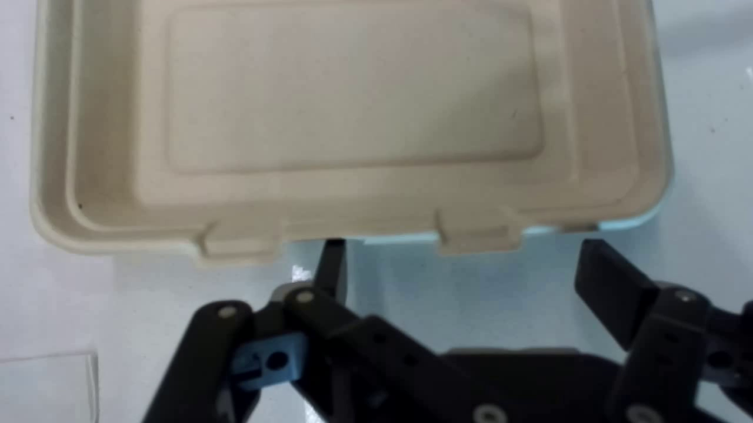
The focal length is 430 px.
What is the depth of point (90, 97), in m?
0.191
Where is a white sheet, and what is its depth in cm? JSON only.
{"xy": [45, 388], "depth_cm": 19.0}
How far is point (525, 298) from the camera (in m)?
0.197
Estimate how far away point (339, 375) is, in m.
0.096
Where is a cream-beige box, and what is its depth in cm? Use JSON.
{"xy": [353, 89], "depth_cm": 20.9}
